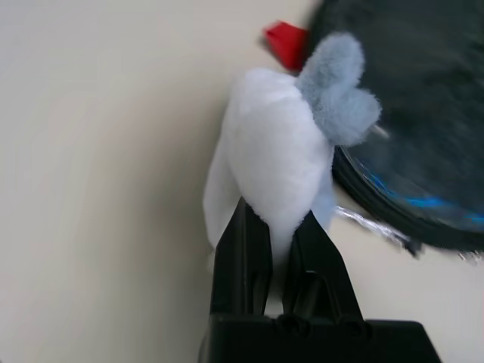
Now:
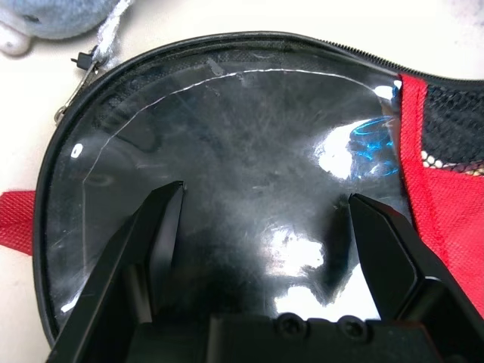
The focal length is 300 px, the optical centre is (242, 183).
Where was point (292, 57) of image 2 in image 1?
out of view
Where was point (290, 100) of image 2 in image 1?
out of view
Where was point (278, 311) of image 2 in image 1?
out of view
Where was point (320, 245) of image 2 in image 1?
out of view
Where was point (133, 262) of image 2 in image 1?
on the gripper
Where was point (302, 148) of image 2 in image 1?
out of view
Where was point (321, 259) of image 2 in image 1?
out of view
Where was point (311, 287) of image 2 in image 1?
out of view
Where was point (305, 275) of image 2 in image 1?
out of view
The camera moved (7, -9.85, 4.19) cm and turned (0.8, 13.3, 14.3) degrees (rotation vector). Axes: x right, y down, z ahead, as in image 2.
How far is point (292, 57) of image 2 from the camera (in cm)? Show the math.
In image 1: out of view, so can't triangulate
Depth ≈ 15.1 cm
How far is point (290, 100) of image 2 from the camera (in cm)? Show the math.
In image 1: out of view, so can't triangulate
Depth ≈ 14.8 cm
